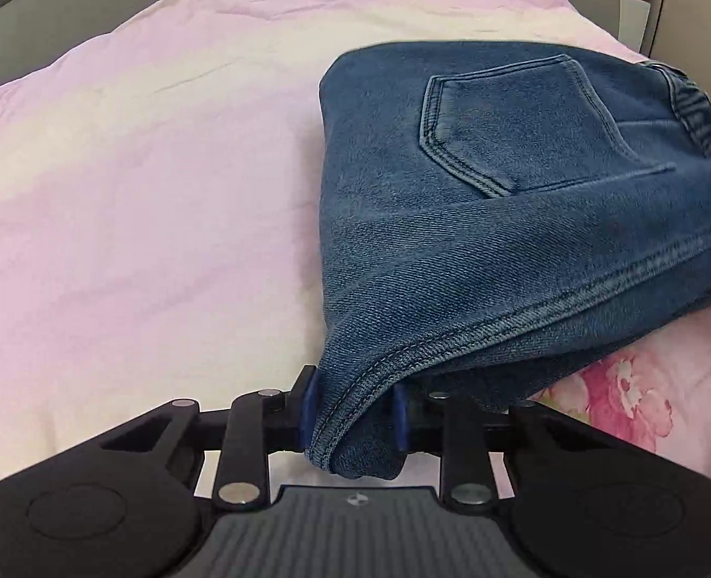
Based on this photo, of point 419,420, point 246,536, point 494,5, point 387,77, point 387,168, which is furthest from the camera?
point 494,5

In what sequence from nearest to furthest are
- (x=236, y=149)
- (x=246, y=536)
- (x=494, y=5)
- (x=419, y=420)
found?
1. (x=246, y=536)
2. (x=419, y=420)
3. (x=236, y=149)
4. (x=494, y=5)

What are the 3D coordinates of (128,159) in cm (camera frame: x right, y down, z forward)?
(-18.1, -10.2, 27.0)

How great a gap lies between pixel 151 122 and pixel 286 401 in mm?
312

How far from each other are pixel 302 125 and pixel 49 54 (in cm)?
80.5

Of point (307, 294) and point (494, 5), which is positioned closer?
point (307, 294)

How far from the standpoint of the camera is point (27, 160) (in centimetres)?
29.1

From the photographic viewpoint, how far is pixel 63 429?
155 millimetres

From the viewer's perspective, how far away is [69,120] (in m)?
0.331

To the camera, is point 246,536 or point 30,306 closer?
point 246,536

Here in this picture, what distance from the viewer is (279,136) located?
27.4 centimetres

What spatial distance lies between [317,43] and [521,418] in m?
0.442

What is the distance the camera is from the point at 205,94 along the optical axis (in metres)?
0.326

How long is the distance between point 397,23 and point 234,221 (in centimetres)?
39.0

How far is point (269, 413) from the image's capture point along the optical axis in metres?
0.098

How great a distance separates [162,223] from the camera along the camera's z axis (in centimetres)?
22.3

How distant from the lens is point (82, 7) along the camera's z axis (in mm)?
551

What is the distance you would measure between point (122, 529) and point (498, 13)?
69.5 cm

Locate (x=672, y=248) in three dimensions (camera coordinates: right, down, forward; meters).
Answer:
(0.132, -0.016, 0.127)

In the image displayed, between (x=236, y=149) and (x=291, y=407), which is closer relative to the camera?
(x=291, y=407)

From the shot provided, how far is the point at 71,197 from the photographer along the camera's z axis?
0.245 metres

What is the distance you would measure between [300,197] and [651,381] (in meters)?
0.218

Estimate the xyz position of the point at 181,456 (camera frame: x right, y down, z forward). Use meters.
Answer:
(-0.037, 0.035, 0.073)
